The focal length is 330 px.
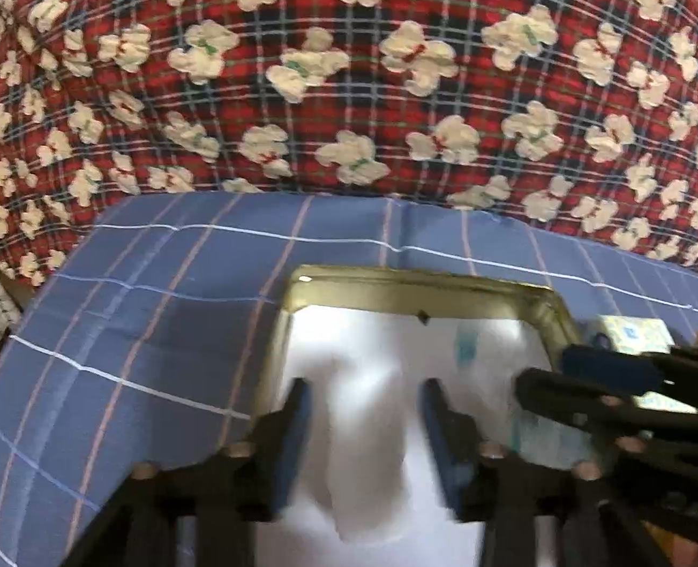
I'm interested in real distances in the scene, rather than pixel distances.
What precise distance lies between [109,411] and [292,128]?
30.0 cm

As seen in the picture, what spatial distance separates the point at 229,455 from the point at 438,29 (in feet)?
1.07

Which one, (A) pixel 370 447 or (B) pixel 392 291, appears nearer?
(A) pixel 370 447

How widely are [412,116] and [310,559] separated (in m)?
0.35

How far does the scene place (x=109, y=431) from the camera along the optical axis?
15.6cm

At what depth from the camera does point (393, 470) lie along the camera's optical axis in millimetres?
154

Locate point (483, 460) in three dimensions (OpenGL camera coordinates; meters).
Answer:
(0.033, -0.043, -0.067)

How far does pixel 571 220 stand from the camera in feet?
1.19

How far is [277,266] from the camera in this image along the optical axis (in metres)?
0.28

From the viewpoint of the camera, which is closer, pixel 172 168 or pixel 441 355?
pixel 441 355

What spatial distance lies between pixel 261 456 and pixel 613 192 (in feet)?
1.56

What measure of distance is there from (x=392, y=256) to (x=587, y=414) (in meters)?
0.23

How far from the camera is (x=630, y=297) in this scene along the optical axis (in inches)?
11.31

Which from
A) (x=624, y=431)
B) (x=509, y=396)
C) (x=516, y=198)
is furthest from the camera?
(x=516, y=198)

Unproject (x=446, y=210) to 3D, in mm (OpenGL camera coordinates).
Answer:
(111, 85, -360)

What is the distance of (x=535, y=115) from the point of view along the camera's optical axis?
266 mm

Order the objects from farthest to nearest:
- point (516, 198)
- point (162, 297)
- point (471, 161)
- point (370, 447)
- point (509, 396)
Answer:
point (516, 198) > point (471, 161) > point (162, 297) > point (509, 396) > point (370, 447)

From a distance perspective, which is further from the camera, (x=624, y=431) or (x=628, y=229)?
(x=628, y=229)

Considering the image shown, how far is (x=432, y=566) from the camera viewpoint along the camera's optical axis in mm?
114

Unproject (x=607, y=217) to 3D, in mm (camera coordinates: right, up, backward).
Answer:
(360, 100, -347)

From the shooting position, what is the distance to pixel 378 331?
22.2 centimetres

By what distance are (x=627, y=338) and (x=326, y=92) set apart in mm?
330

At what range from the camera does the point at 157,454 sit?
15.3 cm
